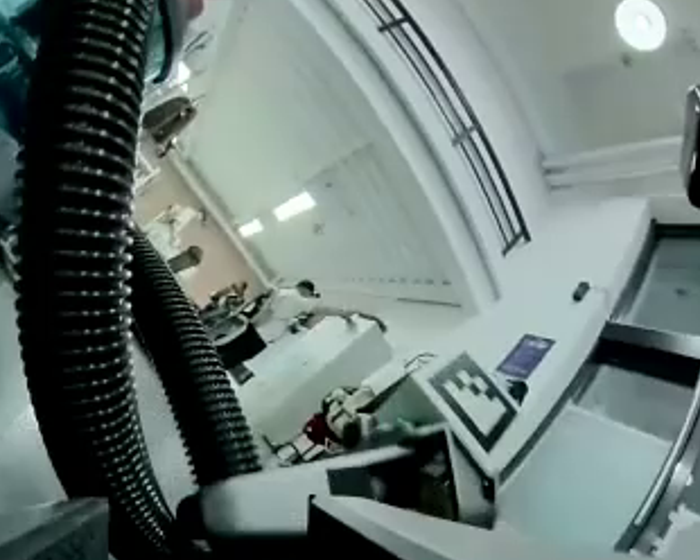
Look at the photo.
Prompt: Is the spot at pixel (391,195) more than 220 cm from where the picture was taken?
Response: Yep

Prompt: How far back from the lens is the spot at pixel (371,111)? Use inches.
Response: ~117.5 in

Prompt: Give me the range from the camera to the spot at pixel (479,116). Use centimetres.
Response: ~401.8 cm

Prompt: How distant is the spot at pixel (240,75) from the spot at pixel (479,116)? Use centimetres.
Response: ~285.5 cm

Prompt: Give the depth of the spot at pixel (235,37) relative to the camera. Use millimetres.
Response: ~3490 mm

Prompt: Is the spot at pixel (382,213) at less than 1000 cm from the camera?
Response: Yep

